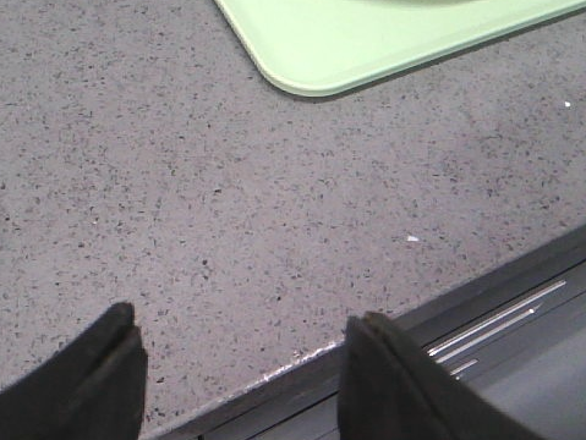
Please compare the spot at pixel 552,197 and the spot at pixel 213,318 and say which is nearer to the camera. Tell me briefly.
Should be the spot at pixel 213,318.
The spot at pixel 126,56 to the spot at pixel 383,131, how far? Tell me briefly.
Somewhere around 15.8 cm.
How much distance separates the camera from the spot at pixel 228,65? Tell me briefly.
Roughly 35.6 cm.
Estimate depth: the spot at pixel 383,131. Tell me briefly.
Somewhere near 33.9 cm.
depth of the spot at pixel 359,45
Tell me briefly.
About 36.8 cm from the camera.
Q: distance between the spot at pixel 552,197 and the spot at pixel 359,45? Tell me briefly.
Somewhere around 14.1 cm.
